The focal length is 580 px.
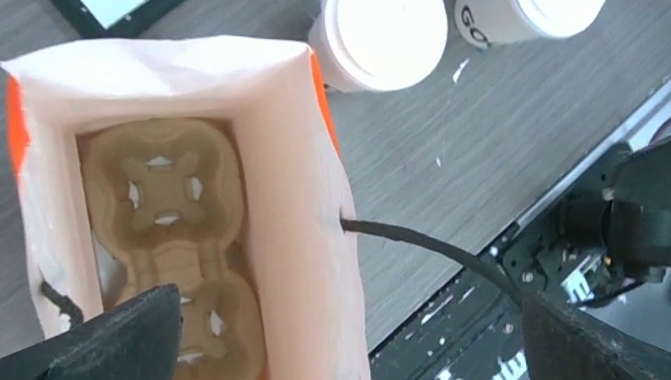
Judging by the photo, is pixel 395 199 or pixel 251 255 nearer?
pixel 251 255

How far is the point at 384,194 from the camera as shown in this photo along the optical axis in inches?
20.74

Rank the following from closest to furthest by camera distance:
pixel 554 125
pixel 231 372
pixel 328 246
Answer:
pixel 328 246 < pixel 231 372 < pixel 554 125

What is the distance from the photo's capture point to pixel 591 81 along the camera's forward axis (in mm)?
604

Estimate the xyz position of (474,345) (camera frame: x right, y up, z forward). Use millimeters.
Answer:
(136, -152, 554)

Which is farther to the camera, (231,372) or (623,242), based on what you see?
(623,242)

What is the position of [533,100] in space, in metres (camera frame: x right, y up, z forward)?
(0.199, 0.090, 0.580)

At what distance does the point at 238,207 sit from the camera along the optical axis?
1.437 ft

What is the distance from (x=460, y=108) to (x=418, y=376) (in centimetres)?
25.8

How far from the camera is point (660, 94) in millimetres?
636

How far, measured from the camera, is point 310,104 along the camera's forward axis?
0.234 m

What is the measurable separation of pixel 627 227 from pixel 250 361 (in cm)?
32.9

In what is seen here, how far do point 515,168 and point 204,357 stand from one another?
344 millimetres

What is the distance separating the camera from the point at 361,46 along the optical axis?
394mm

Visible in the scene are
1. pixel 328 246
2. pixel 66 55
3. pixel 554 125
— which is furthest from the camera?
pixel 554 125

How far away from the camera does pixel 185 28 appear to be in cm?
47.1

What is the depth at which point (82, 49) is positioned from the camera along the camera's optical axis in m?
0.204

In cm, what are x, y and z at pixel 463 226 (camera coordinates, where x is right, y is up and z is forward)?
(12.4, -3.5, 55.3)

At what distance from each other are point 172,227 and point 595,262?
0.429 metres

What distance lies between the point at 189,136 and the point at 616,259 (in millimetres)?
365

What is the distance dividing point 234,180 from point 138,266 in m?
0.092

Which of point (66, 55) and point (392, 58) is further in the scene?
point (392, 58)

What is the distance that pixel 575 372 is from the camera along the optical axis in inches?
4.25
